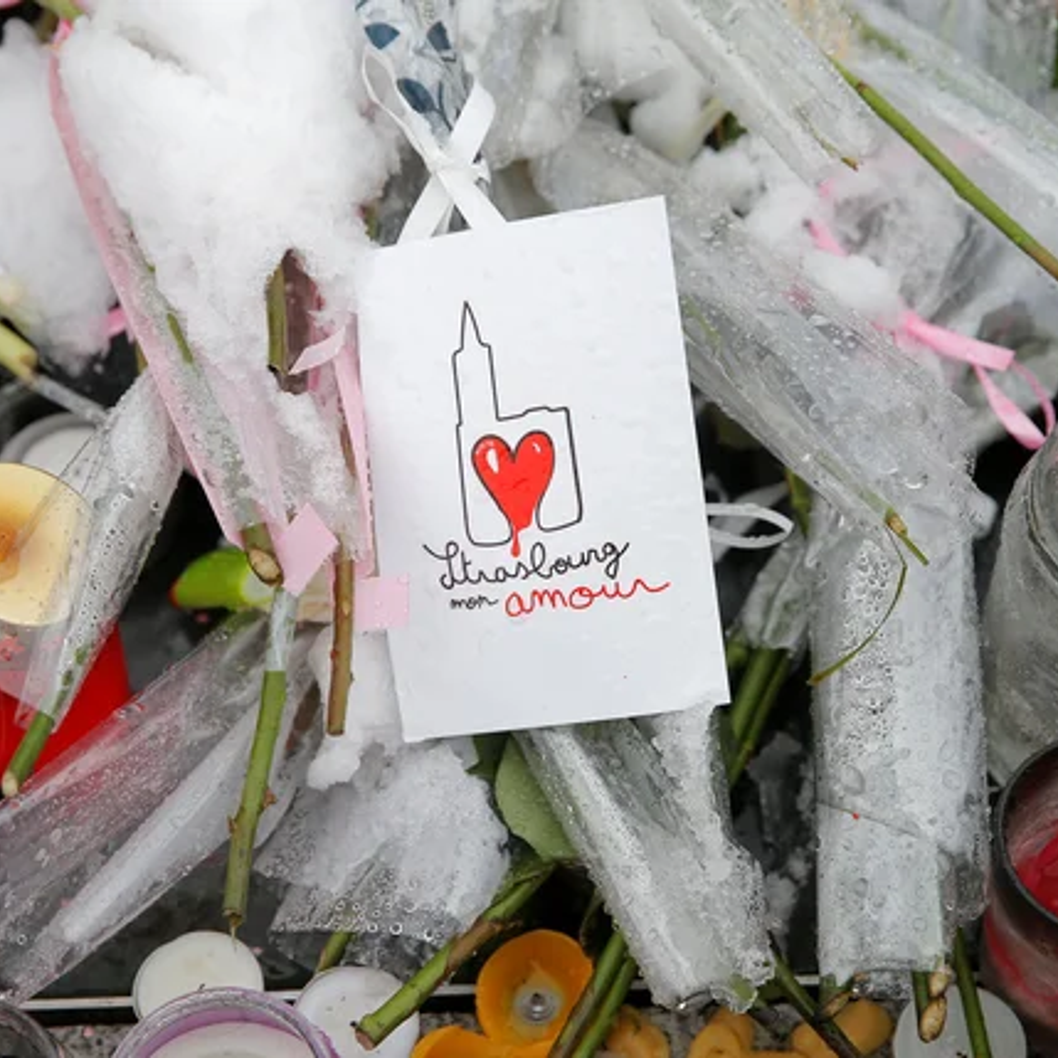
Question: Please give distance of the white votive candle located at (193, 970) from the white paper card located at (541, 474). In centimeters, please.
Answer: I get 18.4 cm.

Question: What does the white votive candle located at (193, 970) measure lengthwise in centimeters?
Answer: Best guess, 3.7 cm.

Question: How much jaw opening does the white paper card require in centimeters?
Answer: Close to 9.3 cm.

Question: Give me the longest visible dimension of the white paper card. In centimeters, please.
Answer: My estimate is 14.4 cm.

